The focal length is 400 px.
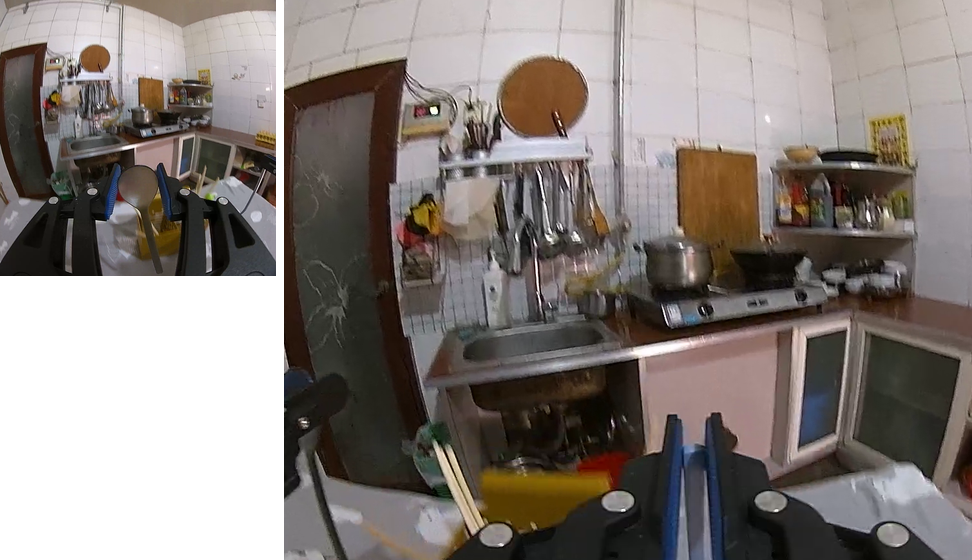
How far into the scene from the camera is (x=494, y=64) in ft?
4.671

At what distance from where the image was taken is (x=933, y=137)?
142.5cm

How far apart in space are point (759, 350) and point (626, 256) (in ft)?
2.206

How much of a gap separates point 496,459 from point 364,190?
1.266m

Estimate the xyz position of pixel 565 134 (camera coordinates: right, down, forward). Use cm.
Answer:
(-27.0, -59.4, 154.2)

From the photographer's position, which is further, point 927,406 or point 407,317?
point 407,317

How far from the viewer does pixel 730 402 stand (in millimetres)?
1328

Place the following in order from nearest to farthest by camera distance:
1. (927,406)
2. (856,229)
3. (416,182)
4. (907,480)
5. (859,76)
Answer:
(907,480)
(927,406)
(416,182)
(856,229)
(859,76)

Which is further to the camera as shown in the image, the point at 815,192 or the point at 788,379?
the point at 815,192

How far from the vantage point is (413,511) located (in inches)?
16.53

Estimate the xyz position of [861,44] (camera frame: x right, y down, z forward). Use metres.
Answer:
(1.270, -1.435, 1.722)

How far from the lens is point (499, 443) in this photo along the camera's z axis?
1.575m

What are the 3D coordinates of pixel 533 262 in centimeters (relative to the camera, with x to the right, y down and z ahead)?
(-35.9, -6.8, 148.2)

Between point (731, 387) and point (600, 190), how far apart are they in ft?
3.079

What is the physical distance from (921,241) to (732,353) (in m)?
1.211

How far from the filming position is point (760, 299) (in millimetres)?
1338

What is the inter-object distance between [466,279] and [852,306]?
1.590 m

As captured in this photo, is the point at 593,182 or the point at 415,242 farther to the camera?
the point at 593,182

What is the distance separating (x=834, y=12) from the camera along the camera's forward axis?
72.66 inches

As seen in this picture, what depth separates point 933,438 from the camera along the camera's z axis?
3.388 ft

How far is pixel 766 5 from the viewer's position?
5.904 ft

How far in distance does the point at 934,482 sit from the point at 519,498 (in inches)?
59.62

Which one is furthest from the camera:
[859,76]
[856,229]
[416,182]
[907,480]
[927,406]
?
[859,76]
